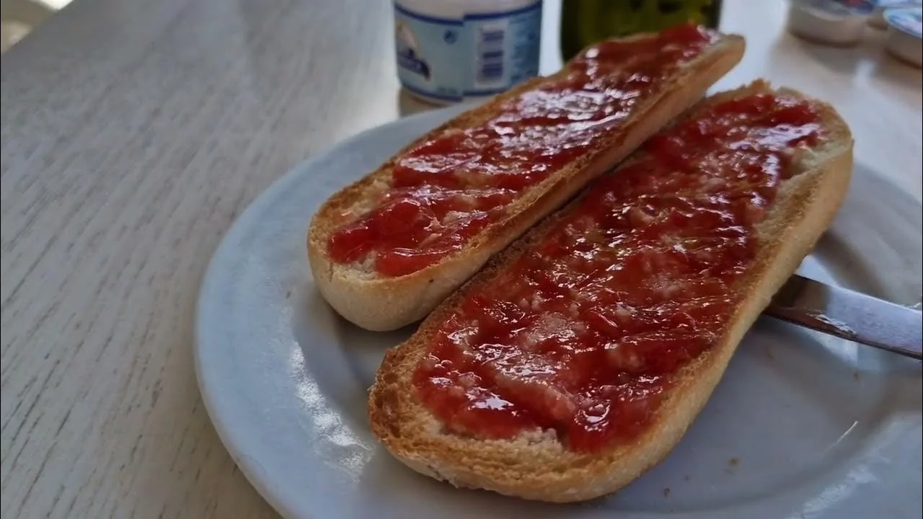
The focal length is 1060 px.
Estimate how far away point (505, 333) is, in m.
0.282
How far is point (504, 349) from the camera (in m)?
0.276
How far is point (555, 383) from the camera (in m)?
0.264
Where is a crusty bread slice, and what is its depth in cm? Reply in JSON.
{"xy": [678, 406], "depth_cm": 26.6}
